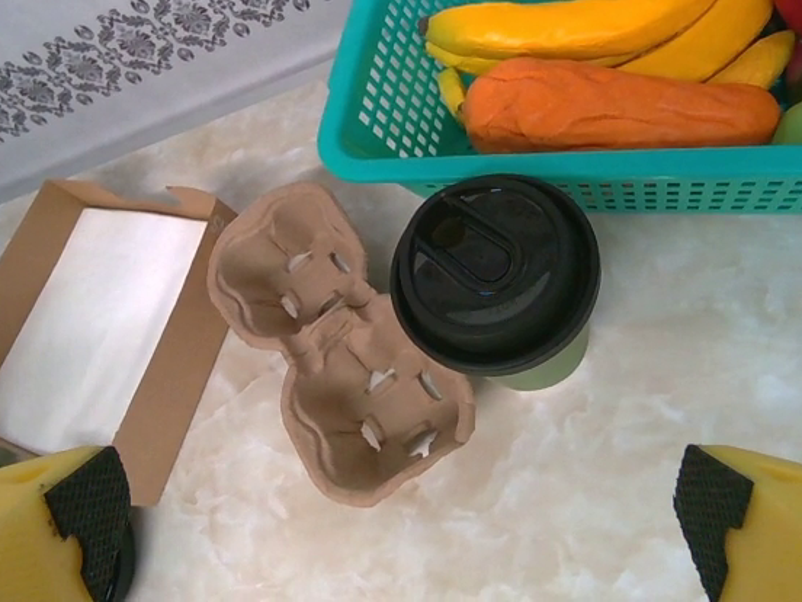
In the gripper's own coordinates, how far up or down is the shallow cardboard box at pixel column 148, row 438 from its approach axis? 19 cm down
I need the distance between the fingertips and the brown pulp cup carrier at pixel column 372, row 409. 26 cm
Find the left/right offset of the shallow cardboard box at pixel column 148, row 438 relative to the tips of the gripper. 16 cm left
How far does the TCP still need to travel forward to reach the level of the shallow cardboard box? 21 cm
